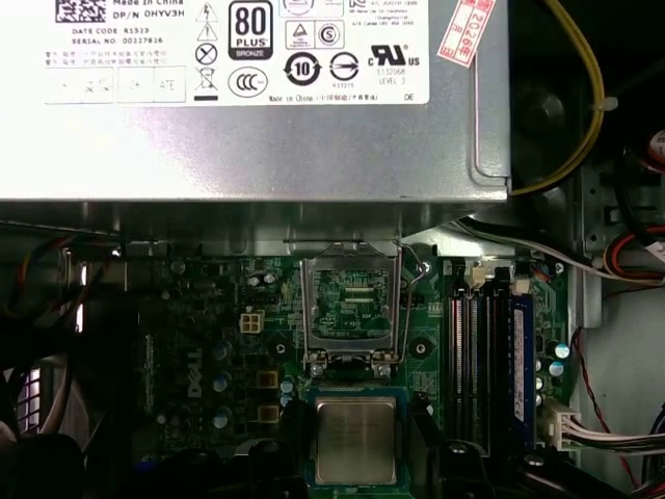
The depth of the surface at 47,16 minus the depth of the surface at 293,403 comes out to -7cm.
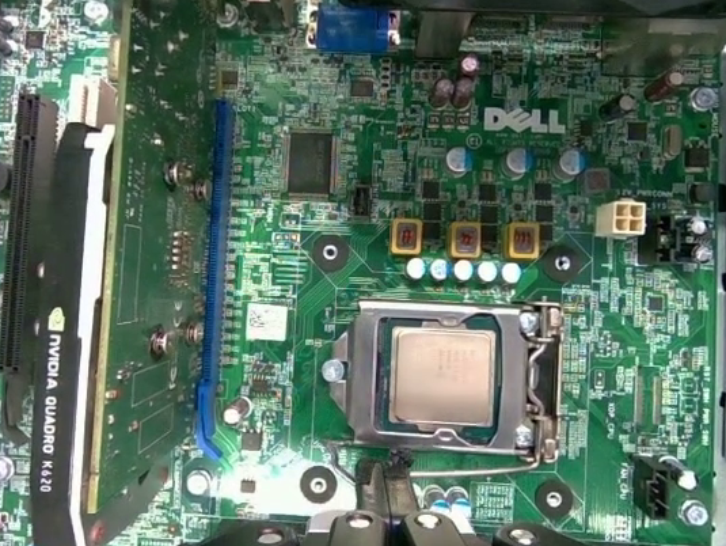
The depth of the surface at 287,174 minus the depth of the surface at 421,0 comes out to 5cm.
